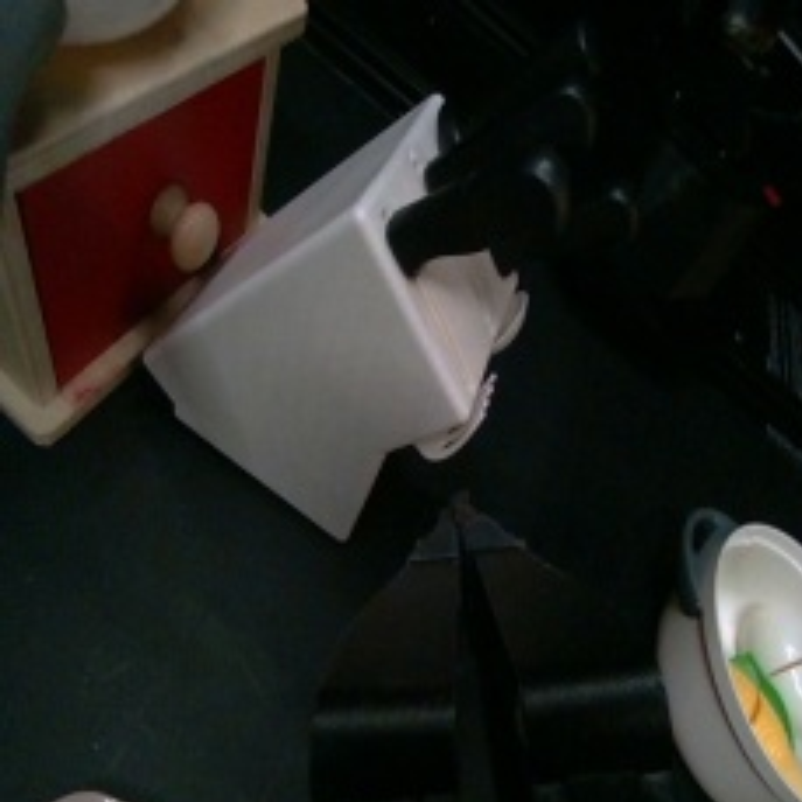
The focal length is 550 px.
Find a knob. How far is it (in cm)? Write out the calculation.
Position in the image: (190, 232)
Edge pixels: (170, 236), (211, 210)
Size in the image = √((211 - 170)² + (236 - 210)²) = 49 px
Real size ≈ 1.9 cm
Depth = focal length · real size / size in the image = 550 · 1.9 / 49 = 21.3 cm
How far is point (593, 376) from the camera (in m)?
0.380
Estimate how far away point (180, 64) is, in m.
0.189
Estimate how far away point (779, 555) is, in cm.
30.4
